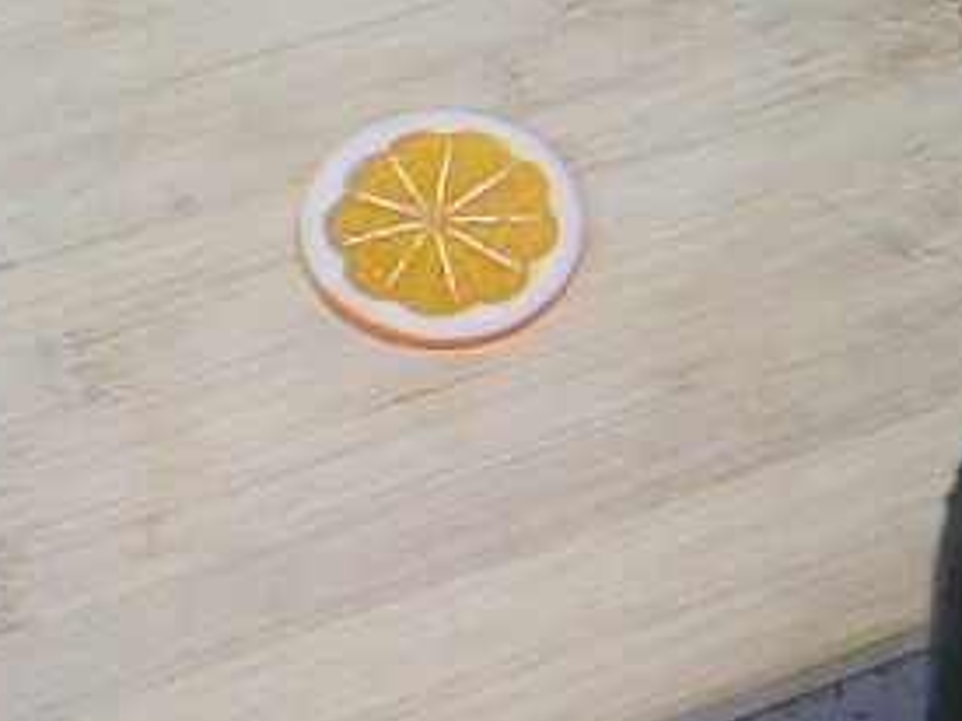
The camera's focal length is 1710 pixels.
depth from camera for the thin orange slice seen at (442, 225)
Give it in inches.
13.5 inches
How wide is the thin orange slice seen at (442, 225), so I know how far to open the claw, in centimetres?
5.6 centimetres
